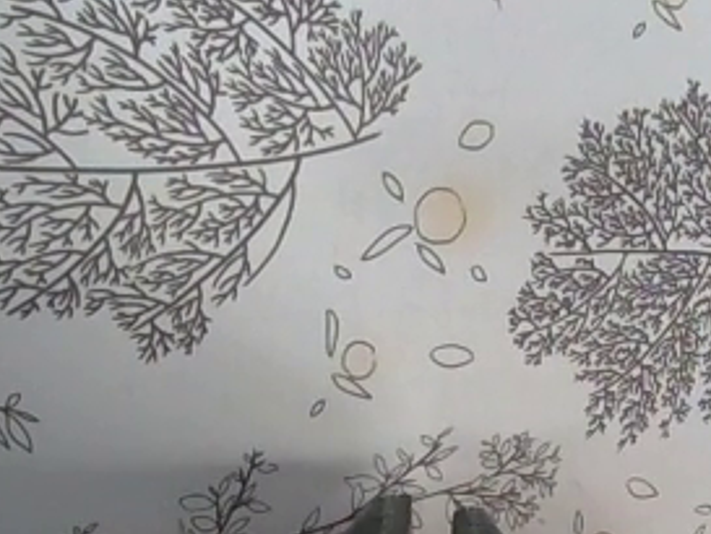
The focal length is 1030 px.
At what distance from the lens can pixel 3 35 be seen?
13.3cm

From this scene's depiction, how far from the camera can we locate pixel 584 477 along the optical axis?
7.09 inches

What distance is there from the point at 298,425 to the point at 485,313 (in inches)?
1.42

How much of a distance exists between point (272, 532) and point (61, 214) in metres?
0.056

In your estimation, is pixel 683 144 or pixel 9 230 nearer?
pixel 9 230

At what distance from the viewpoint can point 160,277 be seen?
0.144 meters

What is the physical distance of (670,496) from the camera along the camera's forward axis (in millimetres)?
190

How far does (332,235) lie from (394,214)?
0.035 feet

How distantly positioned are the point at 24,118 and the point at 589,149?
0.290 feet

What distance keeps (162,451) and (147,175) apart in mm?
39

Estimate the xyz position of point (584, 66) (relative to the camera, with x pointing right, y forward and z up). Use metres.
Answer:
(0.037, 0.169, 0.032)

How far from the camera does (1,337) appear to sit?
137 mm

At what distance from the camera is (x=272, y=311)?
0.152 m

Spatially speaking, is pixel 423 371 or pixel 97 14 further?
pixel 423 371

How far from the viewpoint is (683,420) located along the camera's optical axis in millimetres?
188

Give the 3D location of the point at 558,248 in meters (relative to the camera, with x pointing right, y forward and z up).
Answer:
(0.034, 0.172, 0.003)

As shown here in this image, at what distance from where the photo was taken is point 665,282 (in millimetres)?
182

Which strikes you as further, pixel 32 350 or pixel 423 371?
pixel 423 371

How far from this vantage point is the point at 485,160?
6.44 inches

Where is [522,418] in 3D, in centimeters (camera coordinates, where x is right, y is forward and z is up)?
(2.9, 17.3, -2.6)

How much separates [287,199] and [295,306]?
0.61 inches
